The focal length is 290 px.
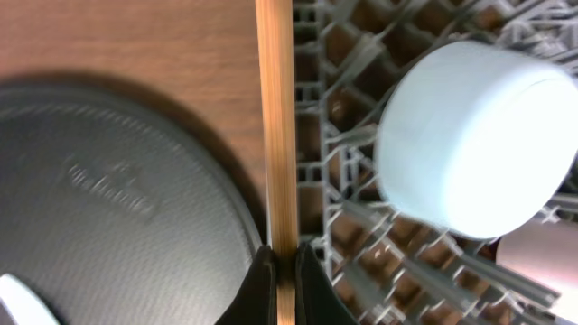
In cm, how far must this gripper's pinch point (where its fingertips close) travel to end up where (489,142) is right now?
11.3

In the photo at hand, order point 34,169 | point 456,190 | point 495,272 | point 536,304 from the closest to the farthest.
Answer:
point 456,190, point 536,304, point 495,272, point 34,169

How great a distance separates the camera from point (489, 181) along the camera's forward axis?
14.5 centimetres

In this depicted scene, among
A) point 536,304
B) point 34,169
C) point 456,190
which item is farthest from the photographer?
point 34,169

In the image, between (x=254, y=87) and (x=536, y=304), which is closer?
(x=536, y=304)

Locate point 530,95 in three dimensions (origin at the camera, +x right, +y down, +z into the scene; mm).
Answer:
(115, -31, 137)

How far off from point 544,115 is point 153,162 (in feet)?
0.873

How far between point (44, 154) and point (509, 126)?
0.330 m

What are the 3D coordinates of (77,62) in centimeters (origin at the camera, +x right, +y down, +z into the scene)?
(-18.2, -8.6, 25.3)

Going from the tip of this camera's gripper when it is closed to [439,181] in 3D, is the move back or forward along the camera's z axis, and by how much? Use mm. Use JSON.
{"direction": "forward", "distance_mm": 48}

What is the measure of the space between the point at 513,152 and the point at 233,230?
20.4 cm

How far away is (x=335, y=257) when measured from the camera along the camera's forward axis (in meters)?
0.248

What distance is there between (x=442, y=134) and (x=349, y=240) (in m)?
0.149

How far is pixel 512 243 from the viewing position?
0.763 ft

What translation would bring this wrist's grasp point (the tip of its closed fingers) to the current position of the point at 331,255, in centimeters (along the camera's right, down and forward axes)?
(3.9, 4.5, 15.2)

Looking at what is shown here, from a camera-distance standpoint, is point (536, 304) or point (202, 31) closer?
point (536, 304)

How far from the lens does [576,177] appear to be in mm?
255

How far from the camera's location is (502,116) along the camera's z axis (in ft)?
0.439

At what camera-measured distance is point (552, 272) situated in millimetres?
200

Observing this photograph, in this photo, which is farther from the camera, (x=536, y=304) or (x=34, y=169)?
(x=34, y=169)

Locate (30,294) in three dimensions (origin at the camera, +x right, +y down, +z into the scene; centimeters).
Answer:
(-21.6, 11.3, 24.5)

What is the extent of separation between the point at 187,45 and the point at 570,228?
334mm

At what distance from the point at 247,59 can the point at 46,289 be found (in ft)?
0.858

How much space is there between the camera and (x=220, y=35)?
0.853ft

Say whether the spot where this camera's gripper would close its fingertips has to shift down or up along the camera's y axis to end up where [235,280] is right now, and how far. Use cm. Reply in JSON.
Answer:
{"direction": "down", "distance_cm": 6.9}

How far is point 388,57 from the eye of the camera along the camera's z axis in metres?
0.261

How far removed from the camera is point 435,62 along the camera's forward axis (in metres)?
0.160
